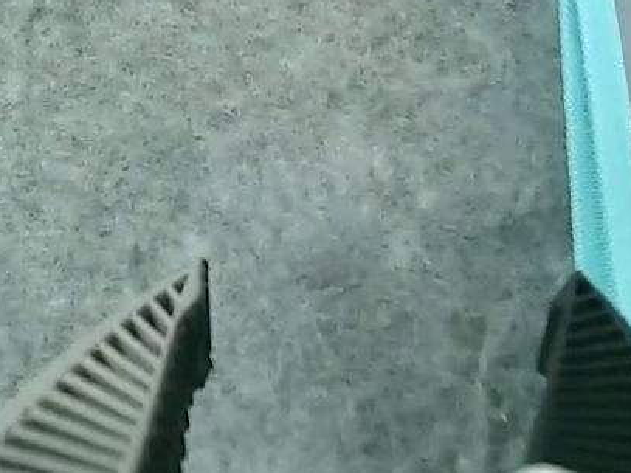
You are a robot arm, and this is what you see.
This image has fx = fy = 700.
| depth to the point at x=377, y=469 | 7.3 inches |
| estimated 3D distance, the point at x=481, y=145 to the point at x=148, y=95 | 4.0 inches |
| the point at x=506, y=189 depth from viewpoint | 8.1 inches |
